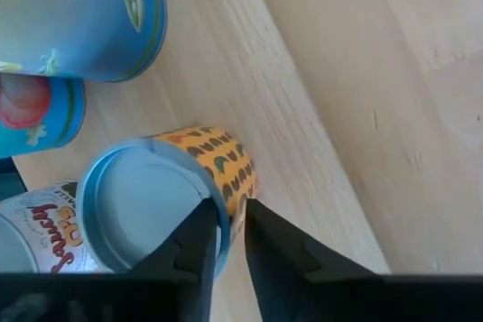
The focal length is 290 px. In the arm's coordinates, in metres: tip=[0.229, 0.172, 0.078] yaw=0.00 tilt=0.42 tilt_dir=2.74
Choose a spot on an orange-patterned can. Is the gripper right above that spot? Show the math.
Orange-patterned can: at (179, 192)
Going straight down, the gripper lands at: (234, 209)
Error right in the image ≈ -0.023 m
Error up in the image ≈ 0.004 m
Image right, in the arm's axes = (cos(yaw), sin(yaw)) = (cos(0.00), sin(0.00)) = (1.000, 0.000)
Image up, in the arm's axes = (-sin(yaw), cos(yaw)) = (0.000, 1.000)
Move = error right × image right + error up × image up = -0.023 × (1.000, 0.000) + 0.004 × (0.000, 1.000) = (-0.023, 0.004) m
New position = tip + move = (0.229, 0.172) + (-0.023, 0.004) = (0.206, 0.176) m
Distance to move = √((-0.023)² + 0.004²) = 0.023 m
Lined up (within 0.02 m)? 0.023 ≥ 0.02, so no
